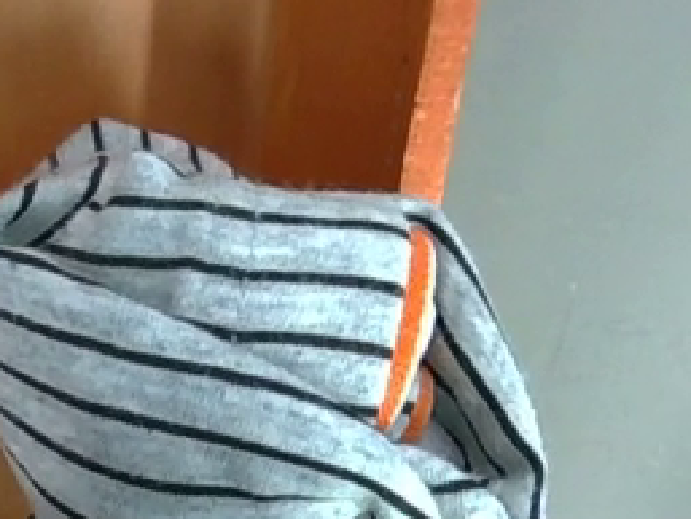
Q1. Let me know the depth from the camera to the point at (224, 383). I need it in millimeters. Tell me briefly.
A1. Roughly 102 millimetres from the viewpoint.

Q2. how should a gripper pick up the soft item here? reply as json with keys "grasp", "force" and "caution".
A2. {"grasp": "pinch a raised fold of the material", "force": "gentle but firm enough that it doesn't slip", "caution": "lift slowly since loose folds may unroll or catch on the nearby edge"}

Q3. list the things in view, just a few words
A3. striped grey fabric, orange-brown wooden-looking object, grey surface

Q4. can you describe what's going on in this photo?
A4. a bunched-up piece of light grey fabric with black stripes and a bit of orange trim fills the lower left. behind it is something orange-brown that looks like wood, with a brighter orange edge. a plain grey surface takes up the right side.

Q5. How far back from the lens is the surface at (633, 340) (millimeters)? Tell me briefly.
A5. Roughly 253 millimetres from the viewpoint.

